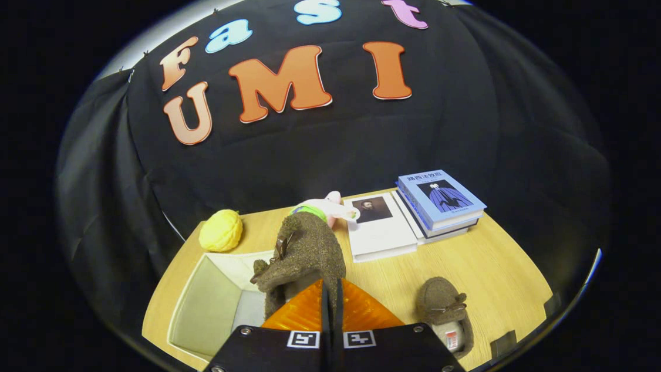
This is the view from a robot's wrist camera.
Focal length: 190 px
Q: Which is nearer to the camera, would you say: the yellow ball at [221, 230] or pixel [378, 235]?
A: Pixel [378, 235].
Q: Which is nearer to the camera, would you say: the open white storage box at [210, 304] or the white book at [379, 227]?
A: The open white storage box.
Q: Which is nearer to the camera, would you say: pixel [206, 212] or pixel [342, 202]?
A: Pixel [342, 202].
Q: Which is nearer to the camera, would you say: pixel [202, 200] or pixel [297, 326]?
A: Pixel [297, 326].
